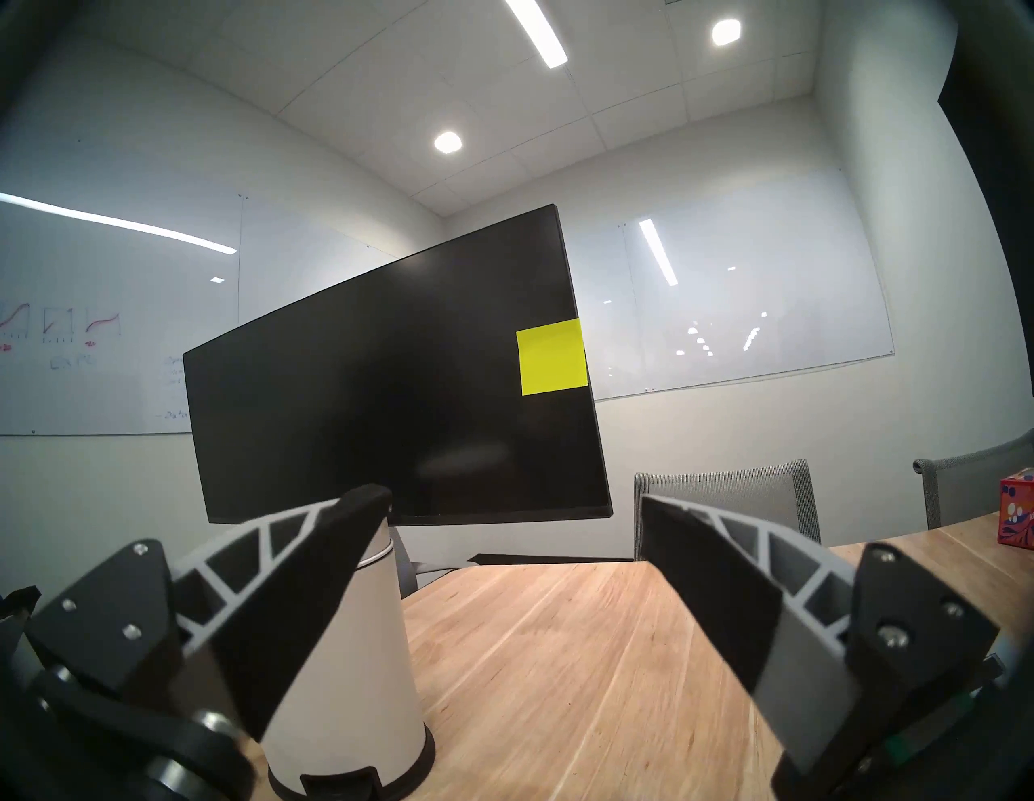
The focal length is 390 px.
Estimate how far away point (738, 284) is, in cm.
238.9
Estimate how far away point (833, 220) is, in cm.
209.3
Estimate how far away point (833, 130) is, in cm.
197.2
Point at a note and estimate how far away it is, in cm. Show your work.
Position in the image: (551, 357)
Edges: (546, 324), (556, 391)
Span in the image = sqrt((556 - 546)^2 + (391 - 324)^2) = 68 px
Real span ≈ 7.6 cm
Depth = focal length * real span / span in the image = 390 * 7.6 / 68 = 43.6 cm
